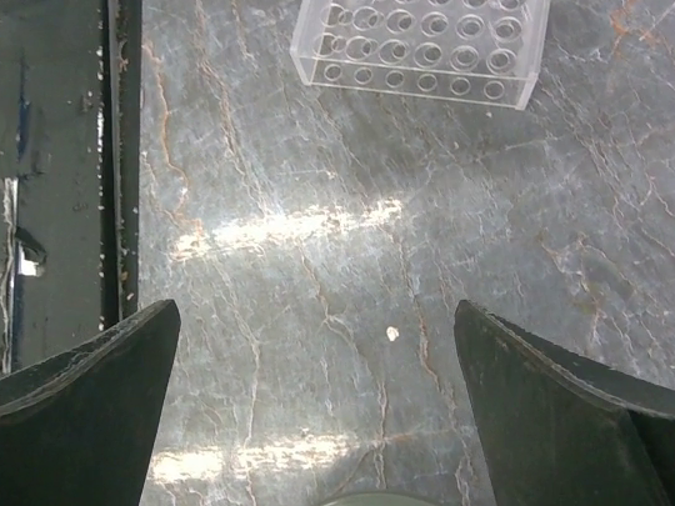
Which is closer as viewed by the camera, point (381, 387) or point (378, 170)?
point (381, 387)

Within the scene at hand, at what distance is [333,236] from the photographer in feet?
0.918

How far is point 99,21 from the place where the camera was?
33.7 cm

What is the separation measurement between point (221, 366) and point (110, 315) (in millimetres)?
80

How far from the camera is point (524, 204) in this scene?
0.266m

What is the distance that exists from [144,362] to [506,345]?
87mm

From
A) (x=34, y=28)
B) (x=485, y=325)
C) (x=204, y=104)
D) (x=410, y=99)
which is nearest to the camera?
(x=485, y=325)

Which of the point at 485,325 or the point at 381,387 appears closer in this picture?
the point at 485,325

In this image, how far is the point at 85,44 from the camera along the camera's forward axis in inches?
13.18

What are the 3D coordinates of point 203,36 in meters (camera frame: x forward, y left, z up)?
(0.323, 0.090, 0.145)

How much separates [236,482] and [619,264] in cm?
23.0

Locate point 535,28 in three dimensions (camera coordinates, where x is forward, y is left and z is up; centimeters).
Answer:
(25.0, -10.1, 11.5)

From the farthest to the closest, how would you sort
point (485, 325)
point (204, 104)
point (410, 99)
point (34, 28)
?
point (34, 28) → point (204, 104) → point (410, 99) → point (485, 325)

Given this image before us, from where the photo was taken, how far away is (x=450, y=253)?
0.267 m

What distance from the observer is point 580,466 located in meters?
0.080

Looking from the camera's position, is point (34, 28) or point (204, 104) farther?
point (34, 28)

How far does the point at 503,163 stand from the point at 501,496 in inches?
7.80

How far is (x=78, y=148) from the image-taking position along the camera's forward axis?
318 mm

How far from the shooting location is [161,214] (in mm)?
300

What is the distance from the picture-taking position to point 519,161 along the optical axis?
27.2 cm

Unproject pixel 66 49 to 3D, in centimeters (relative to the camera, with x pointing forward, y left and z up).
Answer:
(33.6, 19.2, 14.4)

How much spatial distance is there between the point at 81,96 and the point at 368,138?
0.658 feet

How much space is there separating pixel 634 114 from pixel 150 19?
0.311 m
